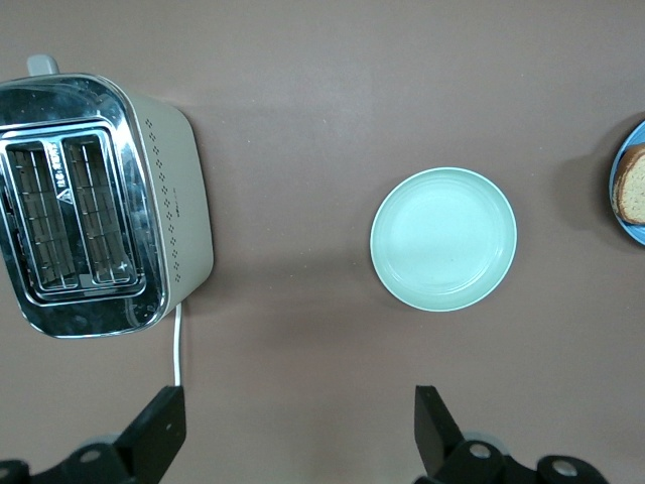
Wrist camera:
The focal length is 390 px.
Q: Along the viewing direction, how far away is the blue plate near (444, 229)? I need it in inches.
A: 21.4 inches.
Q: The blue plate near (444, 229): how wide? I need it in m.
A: 0.199 meters.
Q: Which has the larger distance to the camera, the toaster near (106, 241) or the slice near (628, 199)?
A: The slice.
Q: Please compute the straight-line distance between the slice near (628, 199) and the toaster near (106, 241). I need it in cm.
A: 62.1 centimeters.
